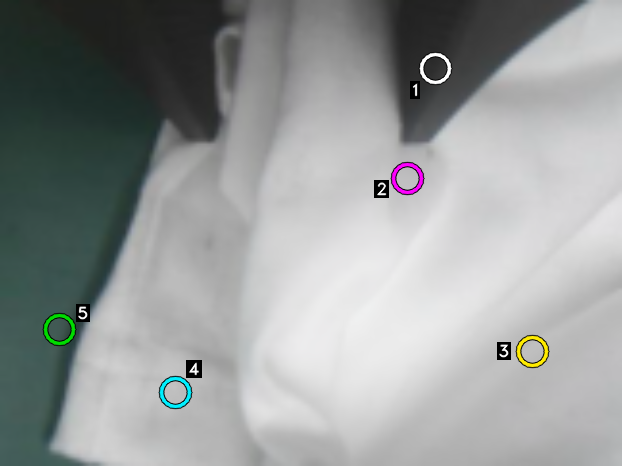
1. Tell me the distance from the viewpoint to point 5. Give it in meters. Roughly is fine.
It's 0.11m away.
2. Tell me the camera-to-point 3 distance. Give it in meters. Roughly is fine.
About 0.16m.
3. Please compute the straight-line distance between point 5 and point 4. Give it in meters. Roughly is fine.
Approximately 0.02m.
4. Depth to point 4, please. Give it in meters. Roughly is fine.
Roughly 0.12m from the viewpoint.
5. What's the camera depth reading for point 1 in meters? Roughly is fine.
It's roughly 0.09m from the lens.
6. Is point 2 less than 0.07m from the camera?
no
